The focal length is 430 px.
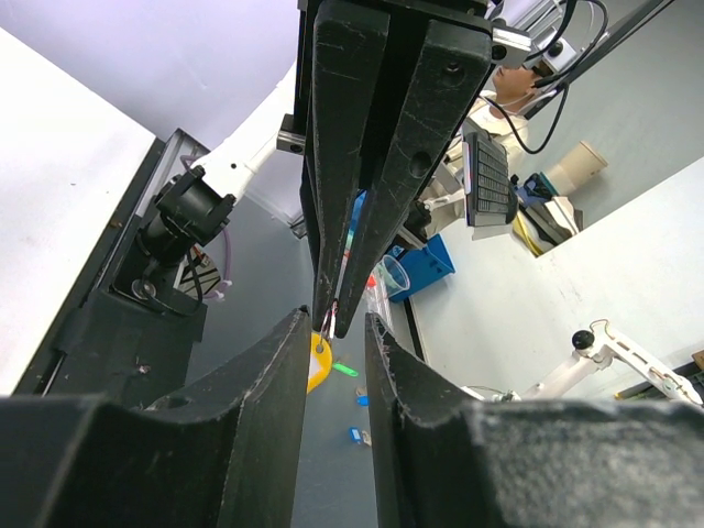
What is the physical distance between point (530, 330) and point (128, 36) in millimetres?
2268

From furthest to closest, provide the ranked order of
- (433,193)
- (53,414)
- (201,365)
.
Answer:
(433,193)
(201,365)
(53,414)

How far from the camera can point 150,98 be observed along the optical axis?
74.8cm

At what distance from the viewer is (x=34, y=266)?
45.1 centimetres

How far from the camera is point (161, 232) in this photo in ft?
1.790

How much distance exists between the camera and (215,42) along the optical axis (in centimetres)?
69.8

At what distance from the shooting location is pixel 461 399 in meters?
0.076

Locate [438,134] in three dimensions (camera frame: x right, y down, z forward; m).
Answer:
(0.031, -0.046, 0.149)

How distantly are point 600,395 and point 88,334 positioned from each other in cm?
219.6

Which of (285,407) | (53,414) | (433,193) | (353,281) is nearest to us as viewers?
(53,414)

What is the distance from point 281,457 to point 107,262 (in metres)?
0.517

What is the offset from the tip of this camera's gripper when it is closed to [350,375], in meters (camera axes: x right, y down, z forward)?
(0.006, 0.171, 0.615)

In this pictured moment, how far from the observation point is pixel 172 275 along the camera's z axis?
57.9 centimetres

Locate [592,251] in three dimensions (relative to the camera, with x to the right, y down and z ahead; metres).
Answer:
(1.324, -0.096, 2.343)

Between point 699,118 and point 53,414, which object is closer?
point 53,414

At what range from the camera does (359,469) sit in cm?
64.8

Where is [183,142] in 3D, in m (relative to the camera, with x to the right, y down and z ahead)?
(-0.305, -0.232, 0.788)

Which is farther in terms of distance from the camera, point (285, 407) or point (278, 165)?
point (278, 165)

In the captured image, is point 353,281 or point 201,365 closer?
point 353,281

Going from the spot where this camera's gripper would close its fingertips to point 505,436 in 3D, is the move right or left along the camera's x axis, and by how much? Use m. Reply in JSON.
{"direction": "right", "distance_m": 0.017}

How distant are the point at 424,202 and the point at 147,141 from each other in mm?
1032

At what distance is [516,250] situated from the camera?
2684mm

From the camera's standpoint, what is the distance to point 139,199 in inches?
24.59

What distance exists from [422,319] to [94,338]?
2.612 metres

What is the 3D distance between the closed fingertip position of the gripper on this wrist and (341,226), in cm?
3.8

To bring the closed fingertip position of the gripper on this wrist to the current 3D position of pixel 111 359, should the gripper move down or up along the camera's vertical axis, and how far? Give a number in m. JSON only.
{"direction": "down", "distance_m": 0.079}

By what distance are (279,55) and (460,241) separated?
247.1cm
